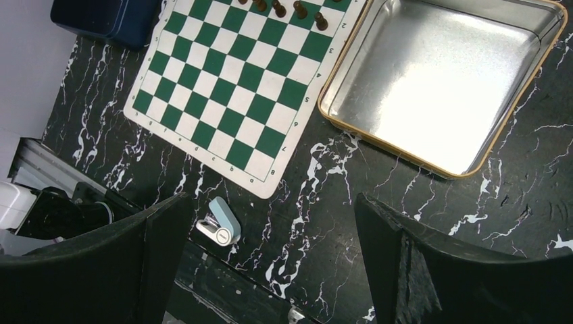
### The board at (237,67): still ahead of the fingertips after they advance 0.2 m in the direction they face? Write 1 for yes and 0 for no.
1

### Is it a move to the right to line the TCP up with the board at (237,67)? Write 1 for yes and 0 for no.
0

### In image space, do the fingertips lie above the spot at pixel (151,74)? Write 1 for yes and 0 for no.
0

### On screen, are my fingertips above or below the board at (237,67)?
below

